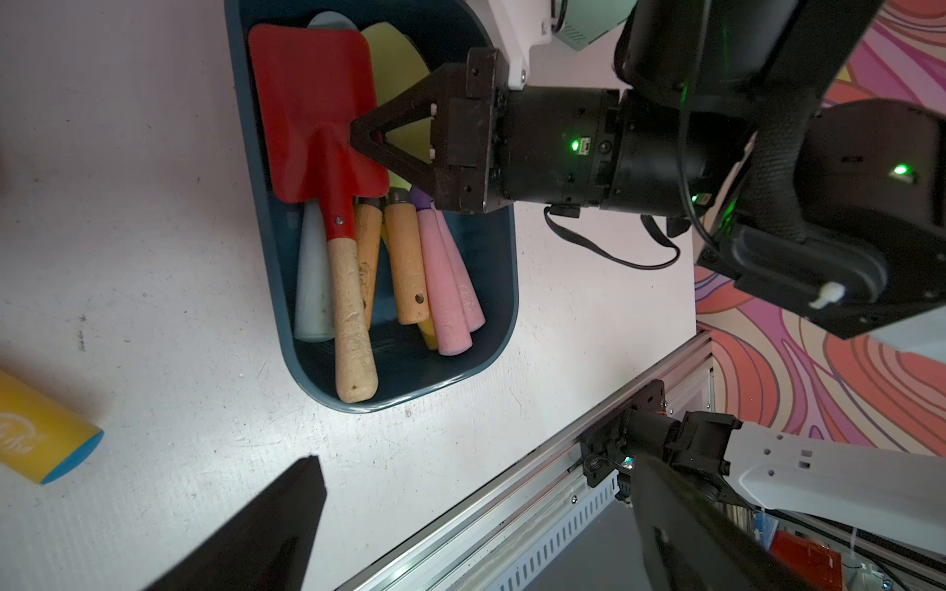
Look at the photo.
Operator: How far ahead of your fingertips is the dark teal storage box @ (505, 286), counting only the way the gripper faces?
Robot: Approximately 17.5 centimeters
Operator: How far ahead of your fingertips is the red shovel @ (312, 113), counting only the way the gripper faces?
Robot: Approximately 15.8 centimeters
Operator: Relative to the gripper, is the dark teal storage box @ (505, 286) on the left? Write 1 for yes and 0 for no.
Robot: 0
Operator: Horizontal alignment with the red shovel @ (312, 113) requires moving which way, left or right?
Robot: Left
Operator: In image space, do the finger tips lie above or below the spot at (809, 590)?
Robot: Above
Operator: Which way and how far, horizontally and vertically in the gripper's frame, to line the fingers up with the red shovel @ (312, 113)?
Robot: 9.6 centimeters left; 8.8 centimeters up
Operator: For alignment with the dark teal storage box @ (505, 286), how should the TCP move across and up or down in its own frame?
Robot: 2.5 centimeters right; 2.9 centimeters down
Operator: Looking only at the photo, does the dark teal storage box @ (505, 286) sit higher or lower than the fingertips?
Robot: Higher
